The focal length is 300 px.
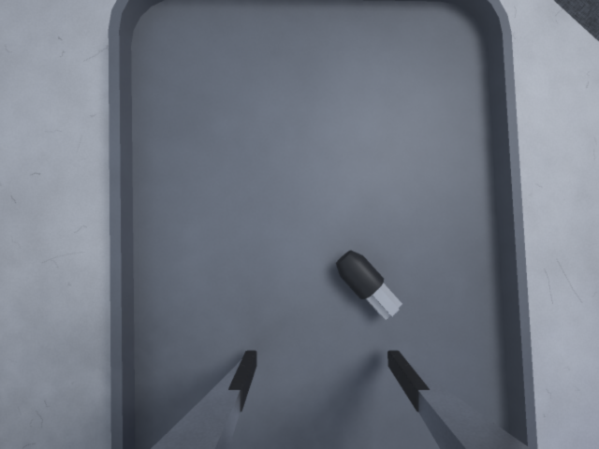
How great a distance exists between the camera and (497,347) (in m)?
0.162

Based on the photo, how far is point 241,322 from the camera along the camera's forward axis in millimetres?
155

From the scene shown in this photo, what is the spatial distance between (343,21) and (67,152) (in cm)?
16.3

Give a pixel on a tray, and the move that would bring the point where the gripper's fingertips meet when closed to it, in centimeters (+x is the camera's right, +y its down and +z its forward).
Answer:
[303, 182], offset (-0.9, -8.9, 1.2)

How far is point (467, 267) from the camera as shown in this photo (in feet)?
0.536

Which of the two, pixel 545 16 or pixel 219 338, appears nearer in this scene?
pixel 219 338

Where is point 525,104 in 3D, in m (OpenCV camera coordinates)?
(0.130, -0.069, 0.173)

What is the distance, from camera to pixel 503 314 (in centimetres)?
16.3

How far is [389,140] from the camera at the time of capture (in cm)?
16.4

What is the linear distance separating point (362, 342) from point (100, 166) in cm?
16.6

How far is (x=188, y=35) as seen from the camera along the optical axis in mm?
160

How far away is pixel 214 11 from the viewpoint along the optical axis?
161 millimetres

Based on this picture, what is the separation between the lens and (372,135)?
16.3cm

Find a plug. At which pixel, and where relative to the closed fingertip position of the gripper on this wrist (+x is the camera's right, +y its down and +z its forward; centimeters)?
(367, 283), offset (2.2, -3.7, -0.3)

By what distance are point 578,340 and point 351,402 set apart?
0.438 feet

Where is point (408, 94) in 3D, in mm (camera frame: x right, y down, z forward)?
(60, -72, 166)

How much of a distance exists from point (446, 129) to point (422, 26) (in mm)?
60
